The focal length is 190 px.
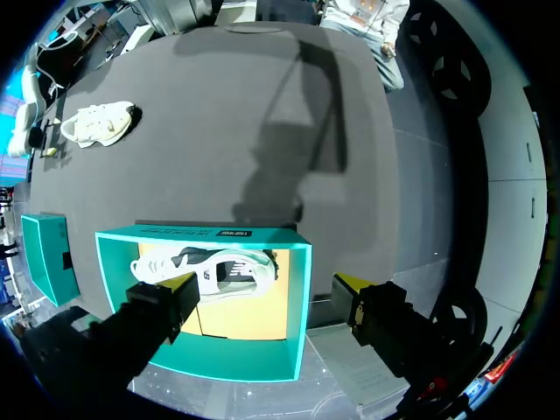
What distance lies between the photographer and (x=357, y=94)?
1.228ft

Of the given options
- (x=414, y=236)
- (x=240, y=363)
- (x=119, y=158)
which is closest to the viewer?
(x=240, y=363)

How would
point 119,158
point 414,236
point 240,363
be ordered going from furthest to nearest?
1. point 414,236
2. point 119,158
3. point 240,363

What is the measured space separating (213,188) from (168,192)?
0.106 m

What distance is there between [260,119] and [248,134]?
4.3 cm

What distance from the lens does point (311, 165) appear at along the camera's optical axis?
374 mm

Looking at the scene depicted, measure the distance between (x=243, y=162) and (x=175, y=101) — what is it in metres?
0.245

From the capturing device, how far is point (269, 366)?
0.940 ft

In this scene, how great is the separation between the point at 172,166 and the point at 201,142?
0.274 feet

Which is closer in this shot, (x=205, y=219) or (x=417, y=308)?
(x=205, y=219)

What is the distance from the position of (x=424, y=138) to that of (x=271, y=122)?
1.716 metres

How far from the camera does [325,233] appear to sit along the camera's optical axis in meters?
0.382

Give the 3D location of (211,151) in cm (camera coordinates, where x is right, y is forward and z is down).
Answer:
(-13.1, 35.9, -12.1)

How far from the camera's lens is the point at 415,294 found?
4.176 ft

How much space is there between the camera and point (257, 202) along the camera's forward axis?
1.214ft

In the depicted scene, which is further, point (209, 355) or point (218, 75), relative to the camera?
point (218, 75)

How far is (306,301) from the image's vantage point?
24.2 centimetres

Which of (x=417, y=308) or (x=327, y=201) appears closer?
(x=327, y=201)

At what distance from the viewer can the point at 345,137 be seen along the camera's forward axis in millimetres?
377

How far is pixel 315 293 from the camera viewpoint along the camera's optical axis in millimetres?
387

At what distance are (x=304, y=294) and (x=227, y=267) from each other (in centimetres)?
15.0

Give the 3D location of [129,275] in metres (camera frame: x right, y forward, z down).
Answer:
(-0.326, 0.303, 0.148)

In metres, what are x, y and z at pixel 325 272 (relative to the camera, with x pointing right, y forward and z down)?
(0.117, 0.387, 0.141)
